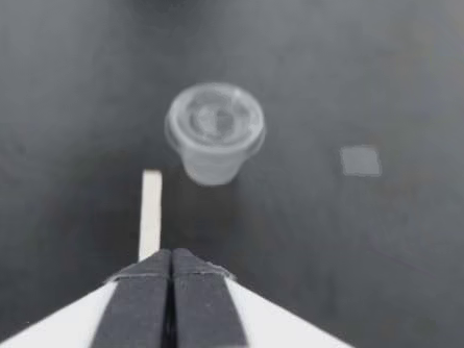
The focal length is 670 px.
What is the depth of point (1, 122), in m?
0.34
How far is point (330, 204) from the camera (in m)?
0.32
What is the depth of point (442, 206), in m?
0.32
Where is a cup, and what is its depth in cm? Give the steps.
Location: (215, 120)
Edges: (179, 94), (245, 161)
Apparent size = √((245 − 179)² + (161 − 94)²) = 94 px
Actual size ≈ 4.3 cm
Depth = focal length × actual size ÷ apparent size = 670 × 4.3 ÷ 94 = 30.6 cm
